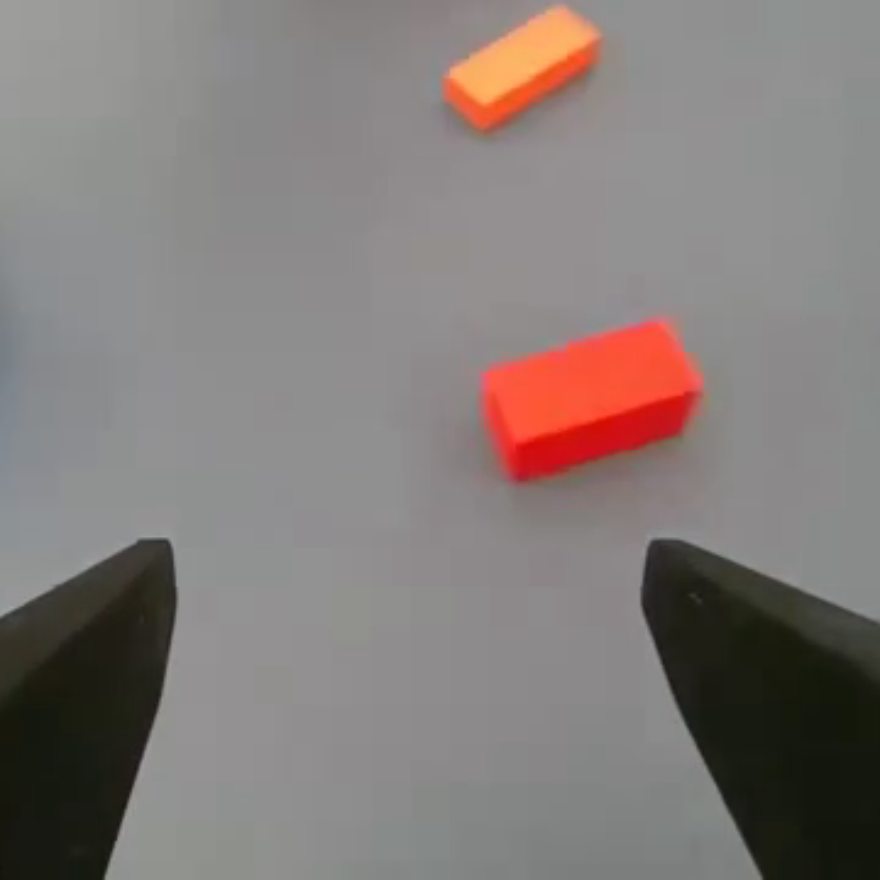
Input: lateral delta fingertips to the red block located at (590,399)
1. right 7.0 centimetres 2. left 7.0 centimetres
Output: 1. right 7.0 centimetres
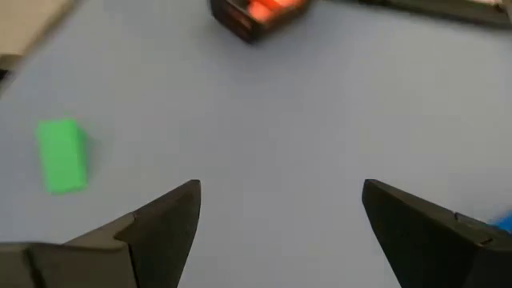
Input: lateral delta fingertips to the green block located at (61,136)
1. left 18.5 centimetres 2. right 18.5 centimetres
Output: 1. left 18.5 centimetres
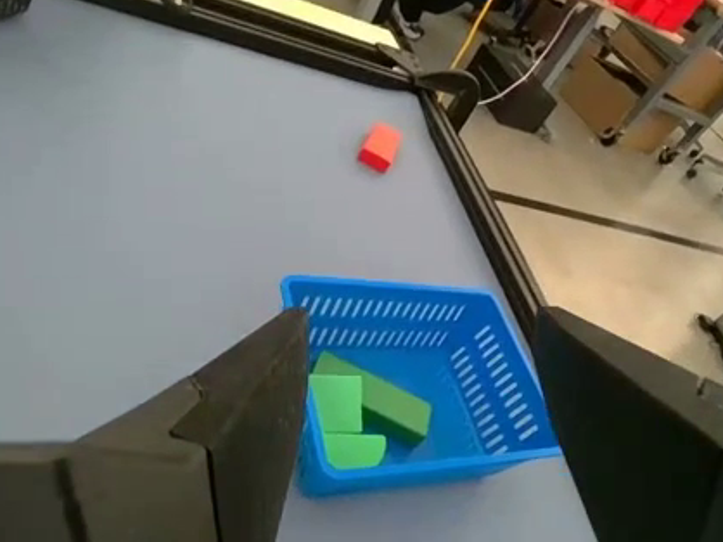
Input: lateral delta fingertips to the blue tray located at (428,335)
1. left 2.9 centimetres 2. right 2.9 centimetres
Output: 2. right 2.9 centimetres
